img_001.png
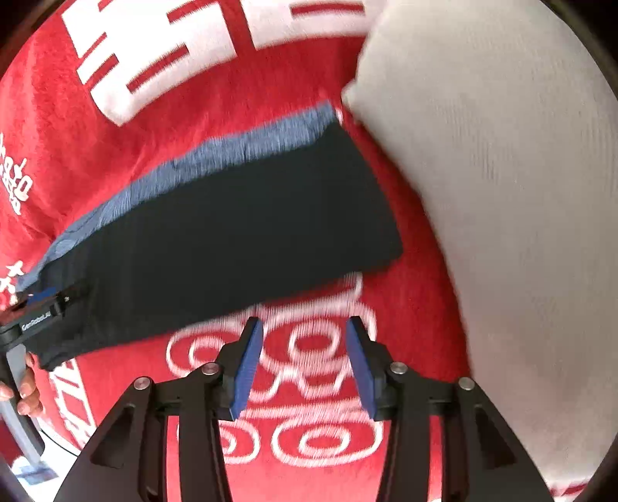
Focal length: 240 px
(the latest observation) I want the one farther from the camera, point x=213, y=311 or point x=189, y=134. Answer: point x=189, y=134
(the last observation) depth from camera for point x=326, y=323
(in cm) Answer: ~16.6 cm
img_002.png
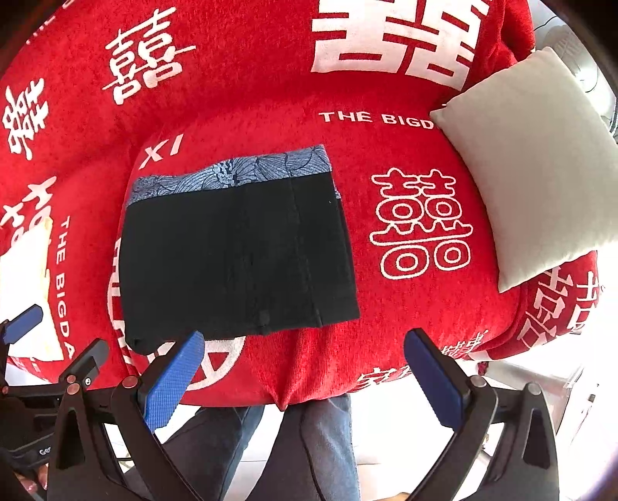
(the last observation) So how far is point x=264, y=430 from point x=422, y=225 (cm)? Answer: ~87.5 cm
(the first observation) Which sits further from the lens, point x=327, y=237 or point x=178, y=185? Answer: point x=178, y=185
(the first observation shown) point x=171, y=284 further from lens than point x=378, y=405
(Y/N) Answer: Y
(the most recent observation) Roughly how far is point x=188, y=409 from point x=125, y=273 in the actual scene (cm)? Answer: ~79.9 cm
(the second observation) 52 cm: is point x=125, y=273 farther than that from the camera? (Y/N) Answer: N
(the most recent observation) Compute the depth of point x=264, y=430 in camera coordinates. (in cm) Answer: ~73.3 cm
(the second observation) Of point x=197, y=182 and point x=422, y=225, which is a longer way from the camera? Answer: point x=422, y=225
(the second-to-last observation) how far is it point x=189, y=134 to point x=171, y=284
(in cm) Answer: ~19.0 cm
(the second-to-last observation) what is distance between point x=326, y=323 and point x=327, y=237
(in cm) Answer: ~6.4 cm
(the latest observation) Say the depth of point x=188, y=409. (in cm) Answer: ~72.3 cm
